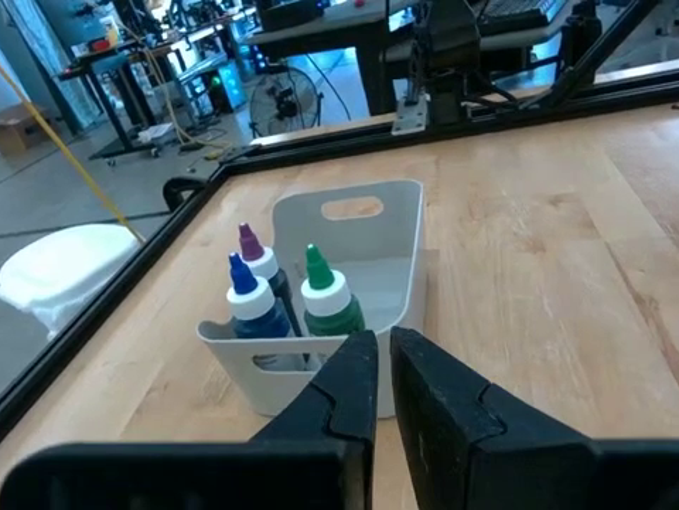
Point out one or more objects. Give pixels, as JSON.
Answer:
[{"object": "thin slit", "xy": [352, 207]}]

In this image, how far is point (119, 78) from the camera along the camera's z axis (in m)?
3.956

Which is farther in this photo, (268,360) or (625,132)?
(625,132)

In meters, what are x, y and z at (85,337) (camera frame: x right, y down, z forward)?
(-0.267, 0.087, 0.476)

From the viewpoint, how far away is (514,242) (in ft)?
1.437

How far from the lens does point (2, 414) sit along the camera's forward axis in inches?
15.18

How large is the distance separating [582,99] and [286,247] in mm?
497

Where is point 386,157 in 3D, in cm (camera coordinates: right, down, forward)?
(7.2, -14.8, 70.4)

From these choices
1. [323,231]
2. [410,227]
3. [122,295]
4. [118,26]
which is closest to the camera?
[410,227]

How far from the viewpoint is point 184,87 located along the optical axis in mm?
4073

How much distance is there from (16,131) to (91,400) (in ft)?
18.418

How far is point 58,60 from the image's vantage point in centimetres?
405.8

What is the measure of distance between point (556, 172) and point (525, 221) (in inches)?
4.58

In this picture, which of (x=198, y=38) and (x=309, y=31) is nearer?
(x=309, y=31)

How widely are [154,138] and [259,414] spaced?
164.20 inches

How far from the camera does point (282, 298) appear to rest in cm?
31.2

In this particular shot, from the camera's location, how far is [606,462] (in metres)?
0.036

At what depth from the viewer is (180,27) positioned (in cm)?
397.3
